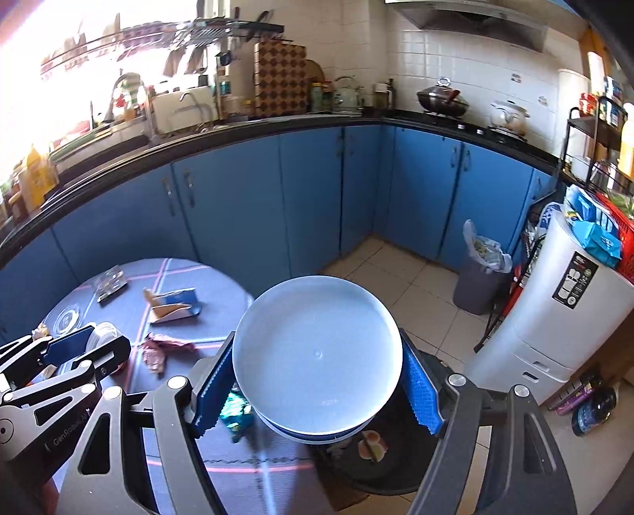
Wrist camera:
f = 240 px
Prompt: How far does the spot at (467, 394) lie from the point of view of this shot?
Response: 6.1 cm

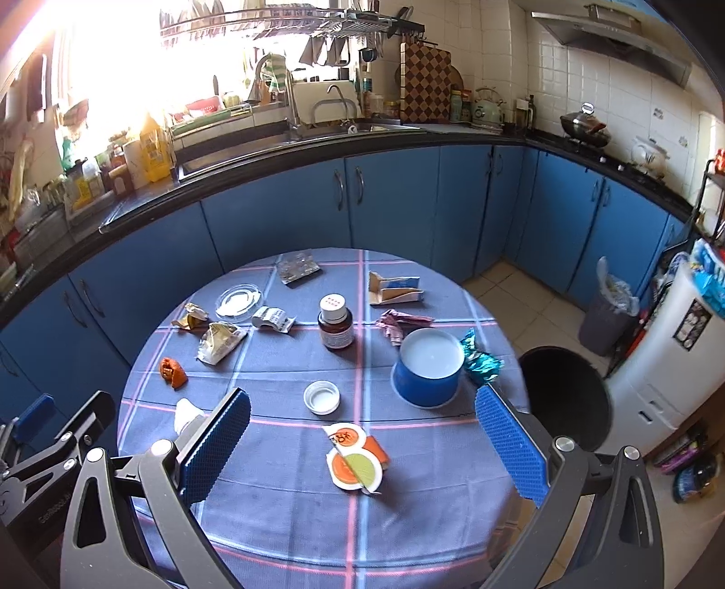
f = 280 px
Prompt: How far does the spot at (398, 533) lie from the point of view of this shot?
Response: 19.3 cm

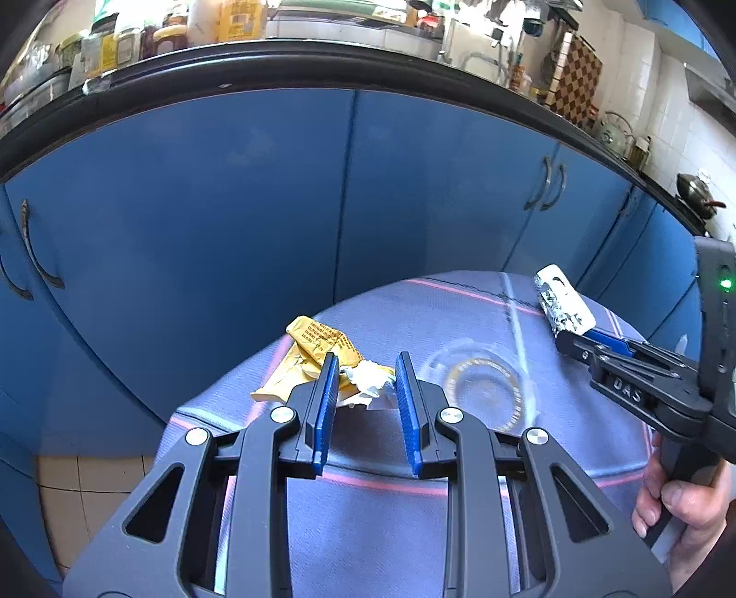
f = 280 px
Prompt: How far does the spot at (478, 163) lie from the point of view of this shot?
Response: 31.8 cm

